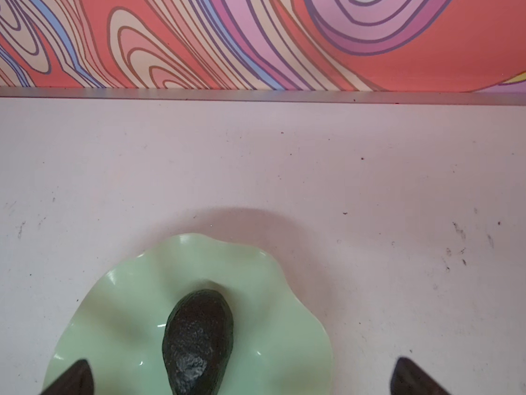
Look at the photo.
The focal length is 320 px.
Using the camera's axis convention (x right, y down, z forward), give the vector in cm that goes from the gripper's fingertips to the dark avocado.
(-3.2, 6.1, 15.7)
